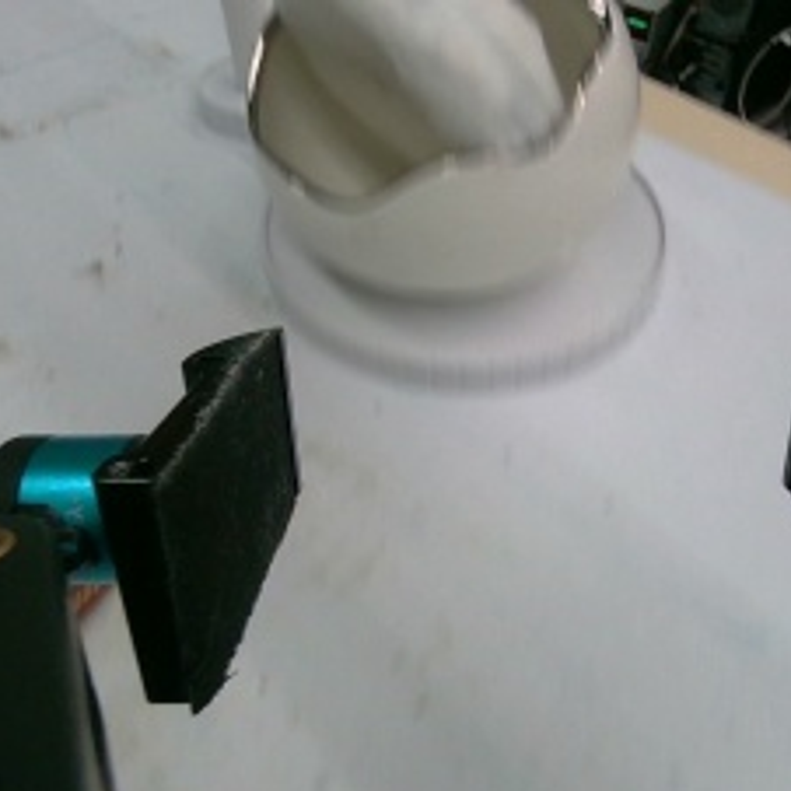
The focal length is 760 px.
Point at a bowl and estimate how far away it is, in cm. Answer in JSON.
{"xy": [428, 218], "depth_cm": 22.5}
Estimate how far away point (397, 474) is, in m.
0.254
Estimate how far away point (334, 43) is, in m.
0.253
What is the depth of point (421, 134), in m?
0.231
